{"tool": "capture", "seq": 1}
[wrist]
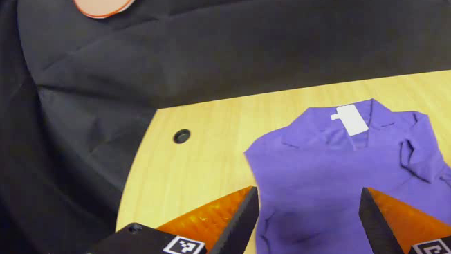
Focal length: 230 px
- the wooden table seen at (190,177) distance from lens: 52.3 cm
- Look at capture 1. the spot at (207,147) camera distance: 57.9 cm
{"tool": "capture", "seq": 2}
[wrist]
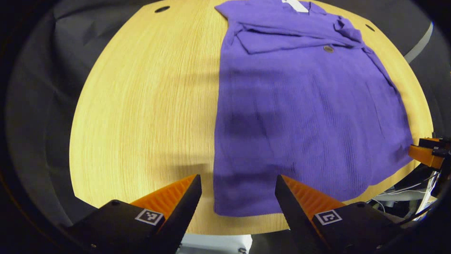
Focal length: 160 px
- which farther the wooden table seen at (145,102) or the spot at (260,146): The wooden table seen at (145,102)
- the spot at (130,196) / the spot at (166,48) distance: 31.8 cm
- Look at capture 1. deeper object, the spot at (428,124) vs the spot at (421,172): The spot at (428,124)
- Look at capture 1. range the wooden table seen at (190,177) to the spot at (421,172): 50.5 cm
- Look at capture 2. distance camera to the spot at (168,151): 20.1 cm
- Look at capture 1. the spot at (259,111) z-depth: 61.1 cm
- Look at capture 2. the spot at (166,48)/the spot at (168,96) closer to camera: The spot at (168,96)
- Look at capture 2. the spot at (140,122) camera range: 21.7 cm
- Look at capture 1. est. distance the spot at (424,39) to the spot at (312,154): 48.2 cm
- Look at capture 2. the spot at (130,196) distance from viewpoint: 18.3 cm
